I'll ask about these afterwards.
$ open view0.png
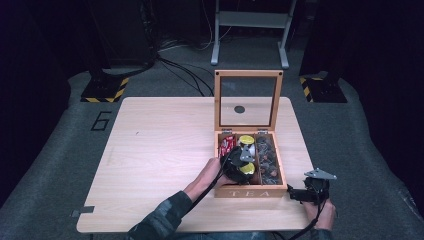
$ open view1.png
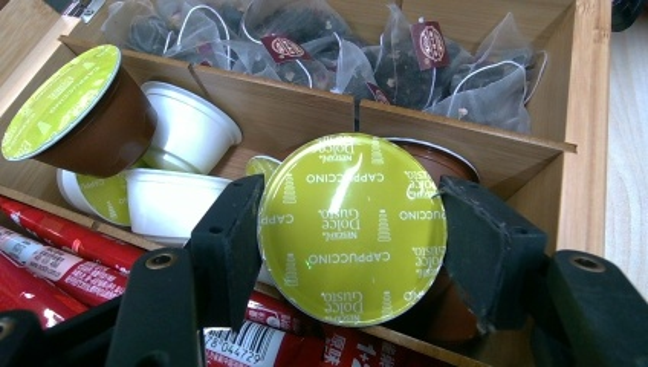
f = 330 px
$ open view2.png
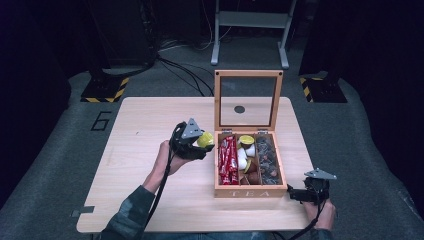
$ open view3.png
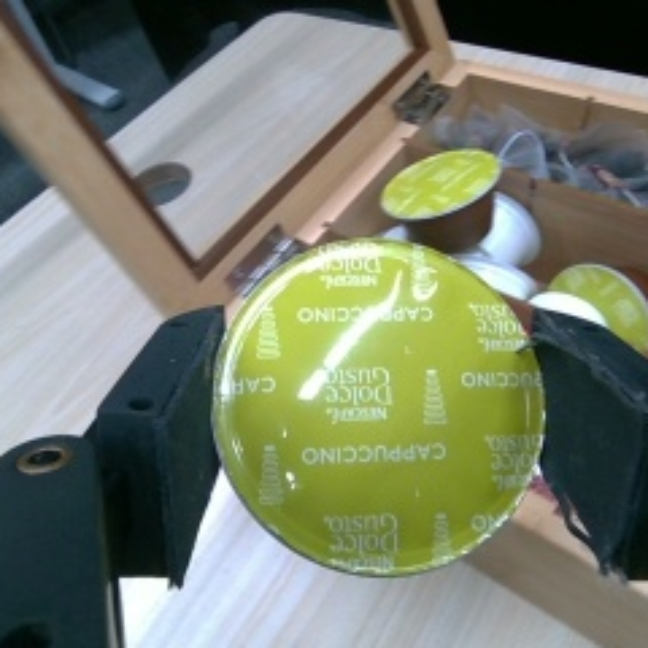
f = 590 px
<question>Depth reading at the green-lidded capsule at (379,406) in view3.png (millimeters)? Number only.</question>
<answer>82</answer>
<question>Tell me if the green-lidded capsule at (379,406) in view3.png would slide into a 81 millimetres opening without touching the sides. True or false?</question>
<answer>true</answer>
